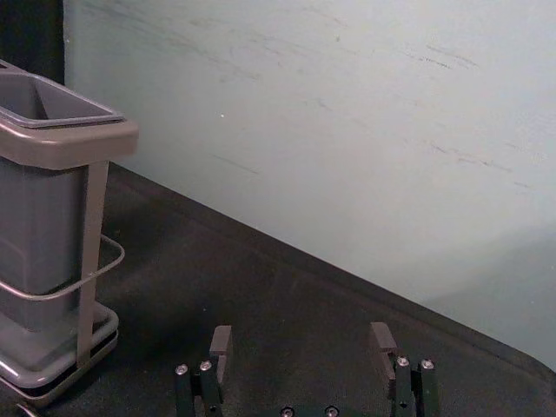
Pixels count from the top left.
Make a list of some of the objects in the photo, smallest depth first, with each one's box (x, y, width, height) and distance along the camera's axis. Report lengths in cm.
1. beige bin holder rack: [0, 61, 138, 346]; 12.7 cm
2. gray plastic bin: [0, 62, 137, 270]; 13.0 cm

